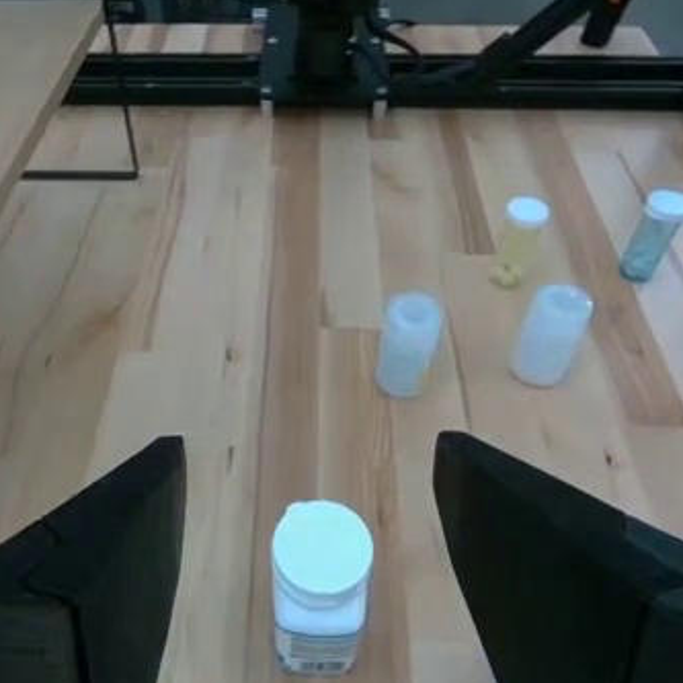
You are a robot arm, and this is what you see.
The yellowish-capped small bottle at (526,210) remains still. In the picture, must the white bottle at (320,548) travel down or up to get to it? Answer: up
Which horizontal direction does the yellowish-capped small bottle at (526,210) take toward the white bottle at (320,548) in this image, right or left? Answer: left
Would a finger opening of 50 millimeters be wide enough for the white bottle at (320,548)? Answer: yep
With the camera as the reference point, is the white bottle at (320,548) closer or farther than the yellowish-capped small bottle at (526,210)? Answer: closer
